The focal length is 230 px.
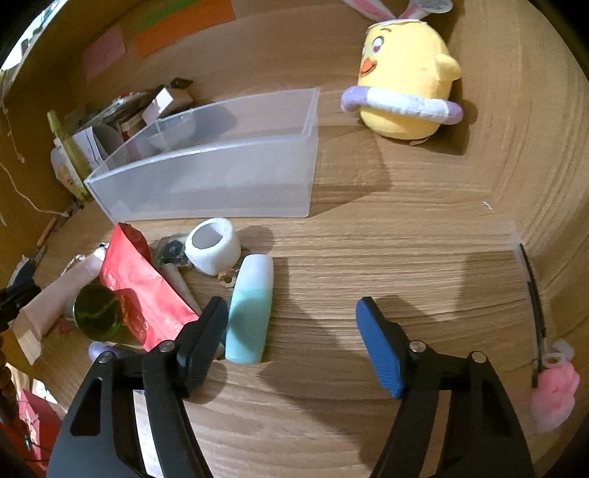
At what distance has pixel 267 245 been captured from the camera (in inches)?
6.86

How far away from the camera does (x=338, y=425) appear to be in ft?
0.284

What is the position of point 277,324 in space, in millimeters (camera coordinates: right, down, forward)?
(-8, 48, 131)

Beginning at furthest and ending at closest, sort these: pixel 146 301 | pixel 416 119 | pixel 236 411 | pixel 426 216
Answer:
pixel 416 119
pixel 426 216
pixel 146 301
pixel 236 411

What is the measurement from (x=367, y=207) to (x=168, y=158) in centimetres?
16.9

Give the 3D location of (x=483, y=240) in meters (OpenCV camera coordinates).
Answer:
(0.164, -0.004, 0.142)

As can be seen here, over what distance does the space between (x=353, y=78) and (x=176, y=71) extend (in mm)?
324

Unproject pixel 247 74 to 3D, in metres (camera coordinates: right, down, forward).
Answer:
(-0.074, -0.295, 0.310)

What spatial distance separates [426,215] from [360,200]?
6.1cm

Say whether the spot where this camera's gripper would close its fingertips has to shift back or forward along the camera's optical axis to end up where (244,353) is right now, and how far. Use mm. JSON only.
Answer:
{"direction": "back", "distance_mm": 19}

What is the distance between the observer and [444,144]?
250 millimetres

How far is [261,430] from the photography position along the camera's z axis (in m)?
0.089

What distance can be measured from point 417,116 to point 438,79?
0.061m

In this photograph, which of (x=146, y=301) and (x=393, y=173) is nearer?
(x=146, y=301)

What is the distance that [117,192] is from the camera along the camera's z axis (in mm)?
188

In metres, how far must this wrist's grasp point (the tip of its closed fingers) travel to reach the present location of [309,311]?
0.012

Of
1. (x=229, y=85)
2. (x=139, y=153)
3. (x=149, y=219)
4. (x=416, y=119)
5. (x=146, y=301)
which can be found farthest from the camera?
(x=229, y=85)

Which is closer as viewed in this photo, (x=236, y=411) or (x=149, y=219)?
(x=236, y=411)

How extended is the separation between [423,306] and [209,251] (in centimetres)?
14.3

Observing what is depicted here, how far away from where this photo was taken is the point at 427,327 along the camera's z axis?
11.2 centimetres

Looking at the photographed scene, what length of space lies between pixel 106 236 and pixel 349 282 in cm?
29.2

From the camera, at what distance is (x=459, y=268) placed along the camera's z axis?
0.434ft

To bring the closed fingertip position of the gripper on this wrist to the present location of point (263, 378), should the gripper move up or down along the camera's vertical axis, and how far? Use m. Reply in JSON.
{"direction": "down", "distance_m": 0.038}

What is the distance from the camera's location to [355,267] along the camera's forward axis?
149 millimetres

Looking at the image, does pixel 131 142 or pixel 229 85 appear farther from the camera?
pixel 229 85

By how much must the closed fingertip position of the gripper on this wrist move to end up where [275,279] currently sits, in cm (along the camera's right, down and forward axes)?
(-1.1, -1.3, 2.3)

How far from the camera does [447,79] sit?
0.151 m
